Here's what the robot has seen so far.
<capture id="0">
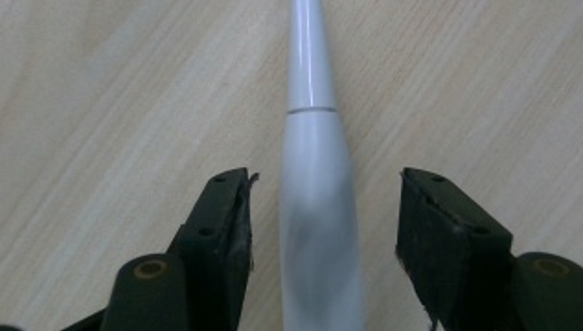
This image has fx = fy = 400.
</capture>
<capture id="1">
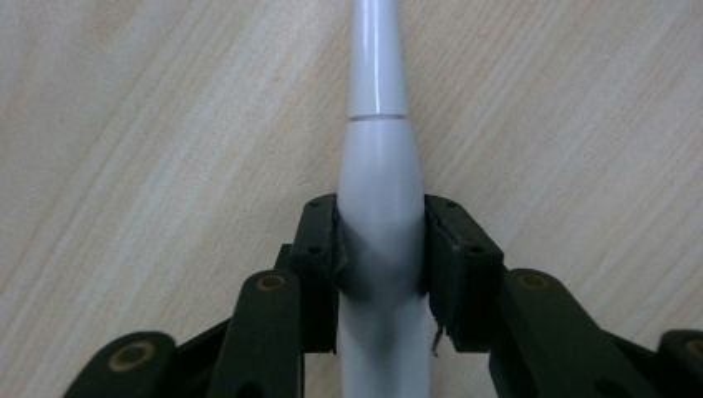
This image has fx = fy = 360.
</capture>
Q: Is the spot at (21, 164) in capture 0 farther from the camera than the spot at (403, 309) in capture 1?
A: yes
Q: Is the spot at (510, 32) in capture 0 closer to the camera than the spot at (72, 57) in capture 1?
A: no
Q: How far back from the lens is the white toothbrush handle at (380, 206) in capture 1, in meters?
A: 0.082 m
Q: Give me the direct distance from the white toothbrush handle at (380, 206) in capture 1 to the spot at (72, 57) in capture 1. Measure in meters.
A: 0.098 m
